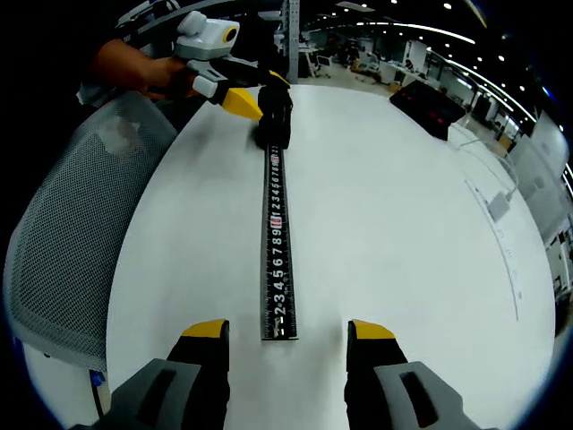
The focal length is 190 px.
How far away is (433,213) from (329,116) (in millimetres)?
263

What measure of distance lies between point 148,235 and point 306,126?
11.69 inches

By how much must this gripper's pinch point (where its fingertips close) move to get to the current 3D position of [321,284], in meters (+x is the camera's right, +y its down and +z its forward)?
(0.024, -0.014, 0.028)

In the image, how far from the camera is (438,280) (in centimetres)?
14.8

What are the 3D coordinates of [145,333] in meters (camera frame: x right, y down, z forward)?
(-0.137, 0.101, 0.122)

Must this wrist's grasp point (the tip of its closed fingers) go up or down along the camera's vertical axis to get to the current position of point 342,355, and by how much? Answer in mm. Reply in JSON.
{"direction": "down", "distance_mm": 39}

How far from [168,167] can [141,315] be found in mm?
227

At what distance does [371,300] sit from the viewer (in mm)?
144

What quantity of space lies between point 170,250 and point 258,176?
13.6cm

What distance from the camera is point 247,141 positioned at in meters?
0.277

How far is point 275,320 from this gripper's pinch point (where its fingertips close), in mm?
15

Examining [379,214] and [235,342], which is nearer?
[235,342]

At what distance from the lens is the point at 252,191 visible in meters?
0.214

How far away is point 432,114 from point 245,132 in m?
0.485

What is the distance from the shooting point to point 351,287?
0.152 meters

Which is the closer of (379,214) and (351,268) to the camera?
(351,268)

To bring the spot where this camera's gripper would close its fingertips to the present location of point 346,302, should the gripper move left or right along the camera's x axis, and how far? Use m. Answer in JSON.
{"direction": "right", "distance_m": 0.044}

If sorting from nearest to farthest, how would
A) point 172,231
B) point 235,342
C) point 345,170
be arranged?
point 235,342
point 172,231
point 345,170

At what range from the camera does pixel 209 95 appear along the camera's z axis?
5.91 inches

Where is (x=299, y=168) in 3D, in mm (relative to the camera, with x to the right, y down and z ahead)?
(14, -75, 233)

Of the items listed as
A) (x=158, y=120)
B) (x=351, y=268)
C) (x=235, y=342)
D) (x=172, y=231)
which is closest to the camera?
(x=235, y=342)

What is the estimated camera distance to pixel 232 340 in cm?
12.7

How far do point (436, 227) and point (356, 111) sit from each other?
1.010 ft

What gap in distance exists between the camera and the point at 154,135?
275 mm

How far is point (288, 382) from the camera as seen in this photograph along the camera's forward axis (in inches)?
4.34

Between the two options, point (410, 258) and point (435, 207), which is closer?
point (410, 258)

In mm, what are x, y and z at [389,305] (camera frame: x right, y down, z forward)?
(88, 69, 141)
